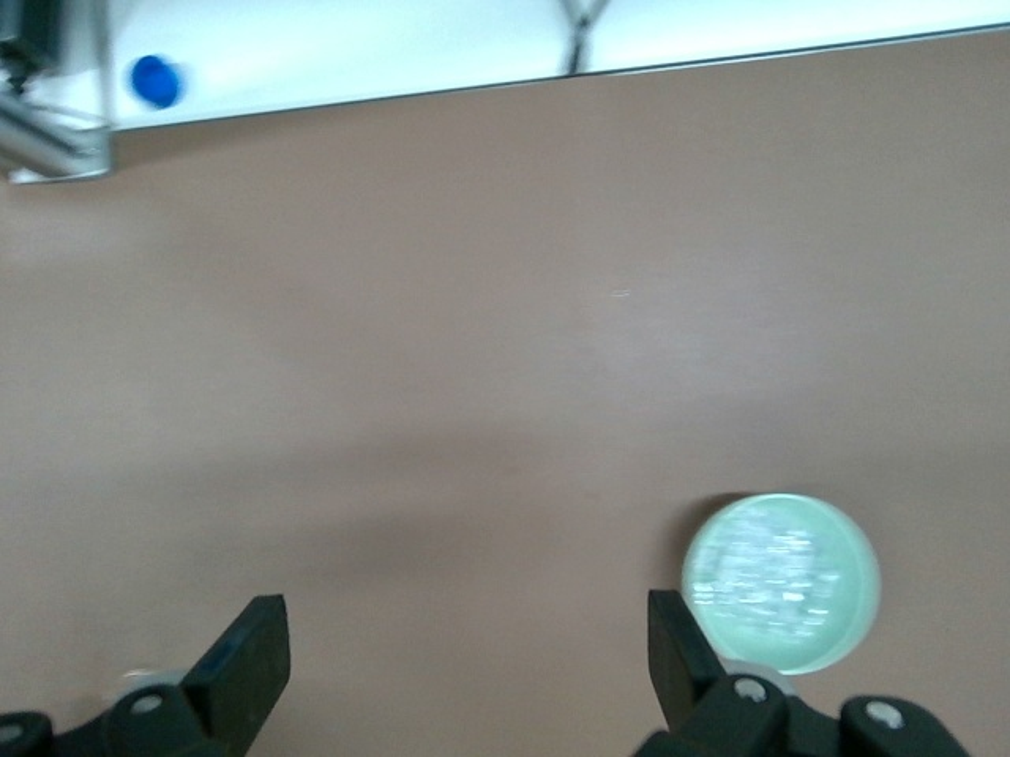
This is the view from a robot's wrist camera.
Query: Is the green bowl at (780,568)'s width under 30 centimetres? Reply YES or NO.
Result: YES
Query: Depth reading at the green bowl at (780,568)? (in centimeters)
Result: 47.9
